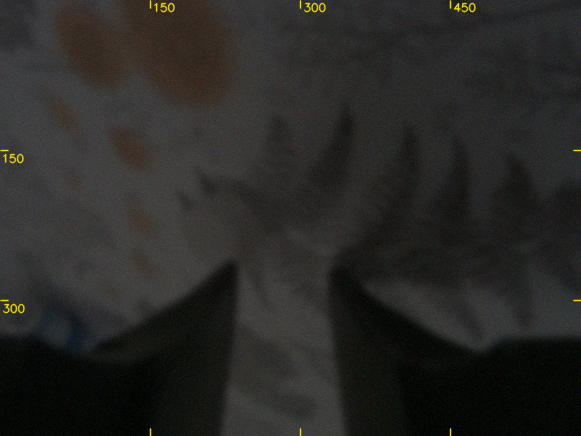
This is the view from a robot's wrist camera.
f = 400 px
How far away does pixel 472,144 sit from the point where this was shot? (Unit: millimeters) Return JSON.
{"result_mm": 99}
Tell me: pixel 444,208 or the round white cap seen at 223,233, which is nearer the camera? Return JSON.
{"result": "pixel 444,208"}
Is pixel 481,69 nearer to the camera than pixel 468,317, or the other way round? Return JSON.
{"result": "pixel 481,69"}
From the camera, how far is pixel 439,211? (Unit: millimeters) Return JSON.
{"result_mm": 114}
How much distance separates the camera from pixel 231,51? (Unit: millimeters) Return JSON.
{"result_mm": 114}
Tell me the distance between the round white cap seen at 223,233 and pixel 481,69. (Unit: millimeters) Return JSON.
{"result_mm": 107}
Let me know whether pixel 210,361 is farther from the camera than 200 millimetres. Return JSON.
{"result": false}
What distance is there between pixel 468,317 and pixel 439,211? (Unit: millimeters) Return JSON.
{"result_mm": 43}
